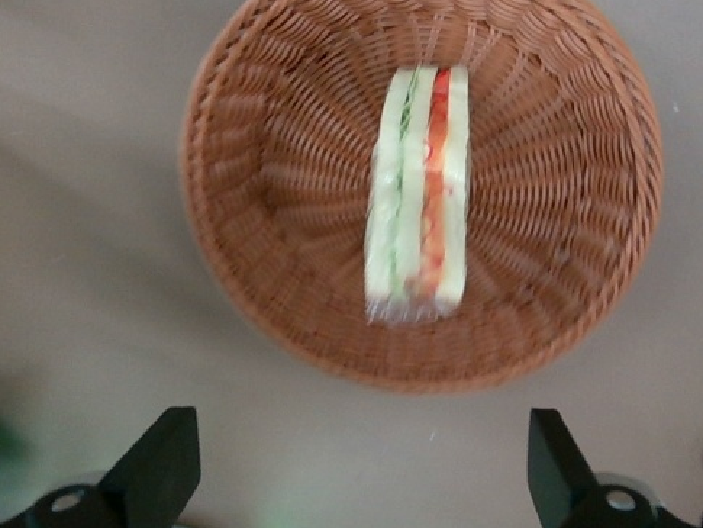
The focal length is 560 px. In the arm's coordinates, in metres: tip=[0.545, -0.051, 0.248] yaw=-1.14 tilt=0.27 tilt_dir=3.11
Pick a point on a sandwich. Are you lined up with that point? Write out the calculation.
Sandwich: pixel (419, 193)
Where the gripper would land: (416, 232)
Gap right in the image: about 0.000 m
Gap up in the image: about 0.017 m
Image right, in the arm's axes = (cos(yaw), sin(yaw)) = (cos(-1.14), sin(-1.14)) = (0.418, -0.909)
Image up, in the arm's axes = (-sin(yaw), cos(yaw)) = (0.909, 0.418)
Move = gap right * image right + gap up * image up = 0.000 * (0.418, -0.909) + 0.017 * (0.909, 0.418) = (0.015, 0.007) m
New position = tip + move = (0.545, -0.051) + (0.015, 0.007) = (0.560, -0.044) m
Length of the move = sqrt(0.015^2 + 0.007^2) = 0.017 m
Lined up (within 0.02 m)? 0.017 < 0.02, so yes
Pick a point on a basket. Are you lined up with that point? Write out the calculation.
Basket: pixel (239, 251)
Where the gripper would land: (416, 232)
Gap right in the image: about -0.130 m
Gap up in the image: about -0.047 m
Image right, in the arm's axes = (cos(yaw), sin(yaw)) = (cos(-1.14), sin(-1.14)) = (0.418, -0.909)
Image up, in the arm's axes = (-sin(yaw), cos(yaw)) = (0.909, 0.418)
Move = gap right * image right + gap up * image up = -0.130 * (0.418, -0.909) + (-0.047) * (0.909, 0.418) = (-0.097, 0.099) m
New position = tip + move = (0.545, -0.051) + (-0.097, 0.099) = (0.448, 0.048) m
Length of the move = sqrt((-0.097)^2 + 0.099^2) = 0.139 m
Lined up (within 0.02 m)? 0.139 >= 0.02, so no
